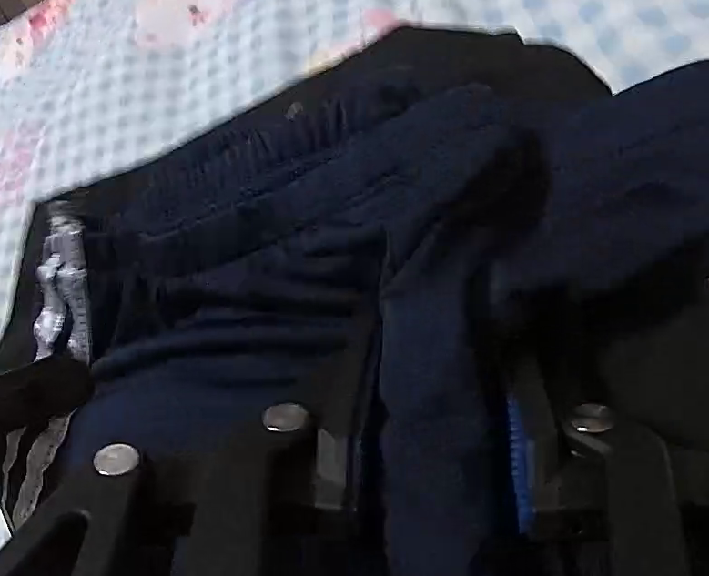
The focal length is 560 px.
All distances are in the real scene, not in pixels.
Question: Say how far pixel [37, 50] is from pixel [487, 46]. Roughly is fine.
Answer: 39 inches.

Question: Is pixel [285, 284] more distant from the camera than 3.6 inches? (yes/no)
Answer: Yes.

Question: In the actual world, pixel [28, 180] is how far from pixel [234, 448]? Roughly is fine.
Answer: 23 inches.

Question: Can you see whether pixel [234, 448] or pixel [28, 180] is farther from the camera?
Answer: Pixel [28, 180].

Question: Please tell me whether pixel [487, 46] or pixel [37, 50] is farther from the camera.
Answer: Pixel [37, 50].

Question: Length of the straight line joining pixel [517, 394] and pixel [220, 192]? Roughly is fine.
Answer: 4 inches.

Question: how far away is pixel [517, 394] from the camera in this shot
Roughly is fine.
Answer: 3 inches.

Question: the depth at pixel [220, 192]? Roughly is fine.
Answer: 6 inches.

